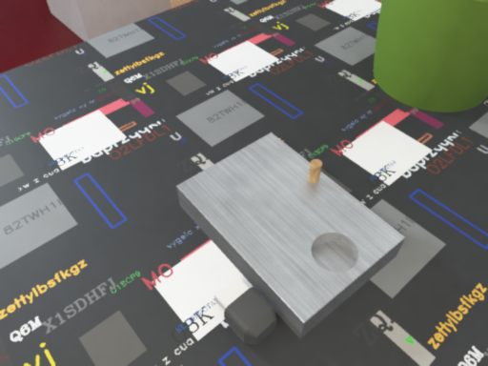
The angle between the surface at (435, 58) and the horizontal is 86 degrees.
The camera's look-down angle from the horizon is 48 degrees.
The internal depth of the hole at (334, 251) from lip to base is 1.2 centimeters.
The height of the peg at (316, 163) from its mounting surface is 1.7 centimeters.
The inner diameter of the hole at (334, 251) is 3.0 centimeters.
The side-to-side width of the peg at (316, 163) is 0.8 centimeters.
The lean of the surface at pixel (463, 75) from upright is 6 degrees.
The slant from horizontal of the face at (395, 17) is 87 degrees.
